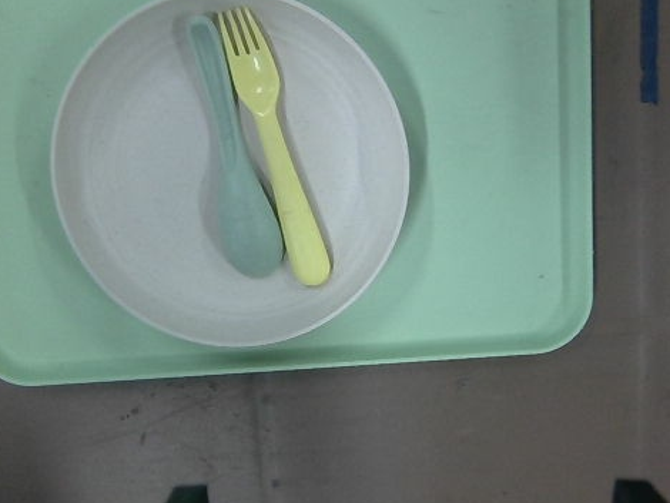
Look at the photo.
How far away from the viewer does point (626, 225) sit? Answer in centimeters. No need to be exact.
The camera is 39 centimeters from point (626, 225).
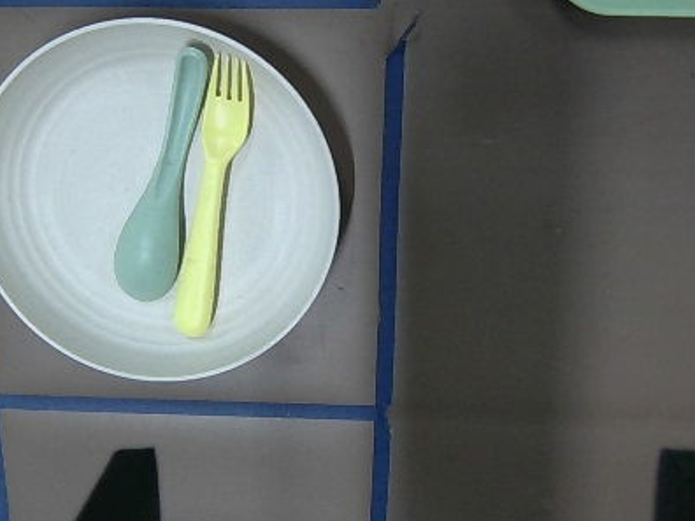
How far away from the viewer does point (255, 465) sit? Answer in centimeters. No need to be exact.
The camera is 52 centimeters from point (255, 465).
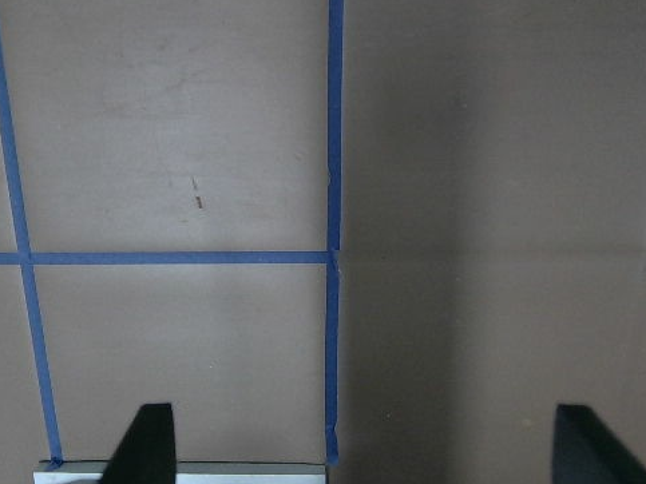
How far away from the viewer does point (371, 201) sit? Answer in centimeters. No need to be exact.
The camera is 48 centimeters from point (371, 201).
